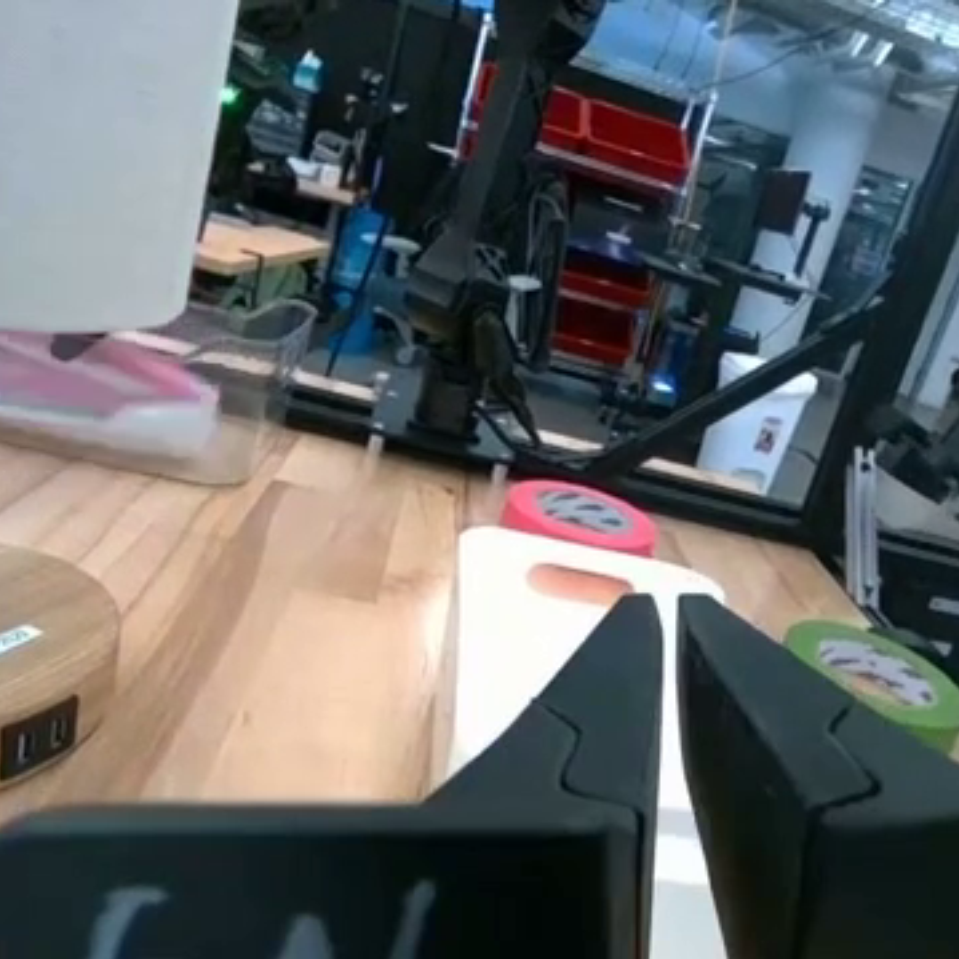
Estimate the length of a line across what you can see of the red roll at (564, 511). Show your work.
True size ~ 11.5 cm
Edge pixels: (509, 499), (655, 531)
Size in pixels = sqrt((655 - 509)**2 + (531 - 499)**2) = 149 px
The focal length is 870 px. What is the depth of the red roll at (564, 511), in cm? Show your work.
Distance from the camera = focal length * true size / size in pixels = 870 * 11.5 / 149 = 67.1 cm
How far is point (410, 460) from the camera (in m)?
0.76
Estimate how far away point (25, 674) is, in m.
0.32
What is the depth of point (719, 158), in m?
4.98
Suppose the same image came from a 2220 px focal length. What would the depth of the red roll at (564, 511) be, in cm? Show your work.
Distance from the camera = focal length * true size / size in pixels = 2220 * 11.5 / 149 = 171.3 cm
